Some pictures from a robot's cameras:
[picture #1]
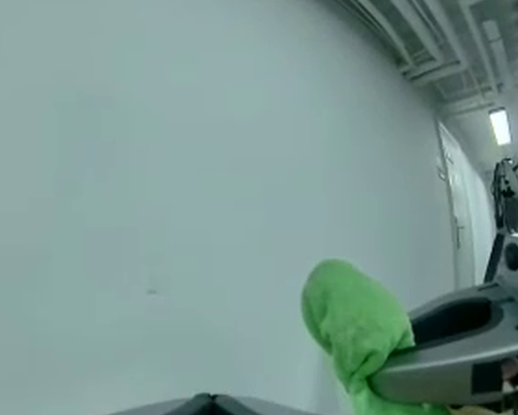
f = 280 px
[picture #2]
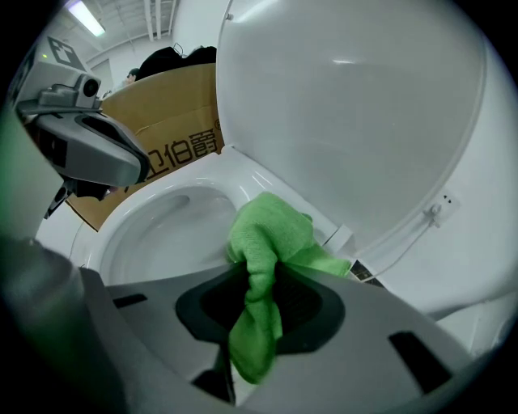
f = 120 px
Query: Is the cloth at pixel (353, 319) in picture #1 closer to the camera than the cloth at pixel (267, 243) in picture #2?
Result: no
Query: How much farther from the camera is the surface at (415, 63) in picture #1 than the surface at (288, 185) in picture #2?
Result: 181.7 cm
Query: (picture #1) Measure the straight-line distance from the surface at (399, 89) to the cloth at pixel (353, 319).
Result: around 223.0 cm
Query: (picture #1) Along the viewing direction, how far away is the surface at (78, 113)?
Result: around 51.2 cm
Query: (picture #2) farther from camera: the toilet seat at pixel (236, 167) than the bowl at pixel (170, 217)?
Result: no
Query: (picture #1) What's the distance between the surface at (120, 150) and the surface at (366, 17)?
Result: around 192.0 cm
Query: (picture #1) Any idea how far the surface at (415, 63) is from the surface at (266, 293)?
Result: around 217.3 cm
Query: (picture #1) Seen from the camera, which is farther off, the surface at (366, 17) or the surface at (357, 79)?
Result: the surface at (366, 17)
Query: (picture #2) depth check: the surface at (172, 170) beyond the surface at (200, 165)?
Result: yes
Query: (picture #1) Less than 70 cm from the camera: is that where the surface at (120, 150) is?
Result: yes
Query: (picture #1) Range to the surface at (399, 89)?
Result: around 193.5 cm
